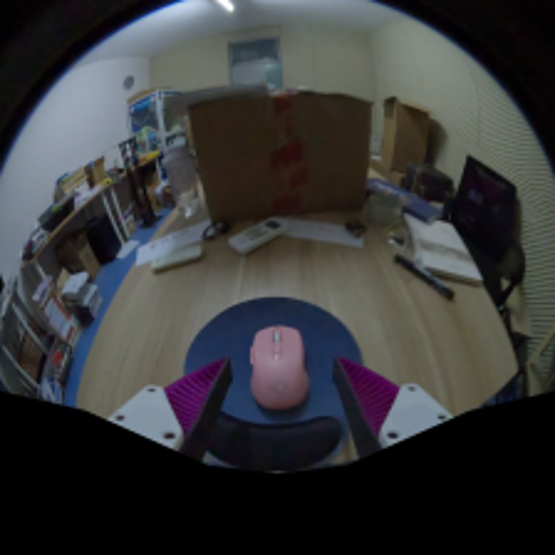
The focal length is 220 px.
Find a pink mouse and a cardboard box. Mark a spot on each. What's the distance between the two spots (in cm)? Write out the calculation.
Pink mouse: at (281, 377), depth ~ 20.3 cm
Cardboard box: at (291, 152), depth ~ 42.2 cm
Offset in the image plane ~ 37.8 cm
Depth offset = 42.2 - 20.3 = 21.9 cm
Straight-line distance = sqrt(offset in the image plane**2 + depth offset**2) = sqrt(37.8**2 + 21.9**2) = 43.7 cm
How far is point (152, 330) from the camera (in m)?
0.301
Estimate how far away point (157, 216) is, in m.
2.234
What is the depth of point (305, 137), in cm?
40.1
